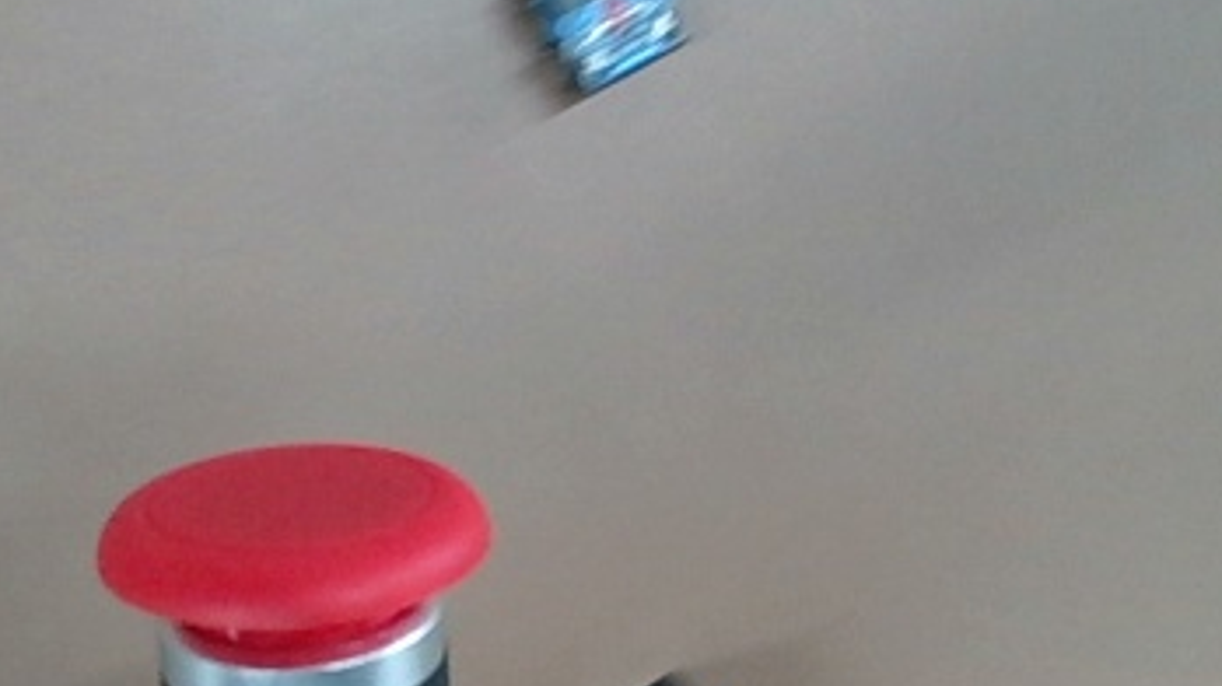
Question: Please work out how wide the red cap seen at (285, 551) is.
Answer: 36 mm

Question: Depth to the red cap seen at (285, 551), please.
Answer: 125 mm

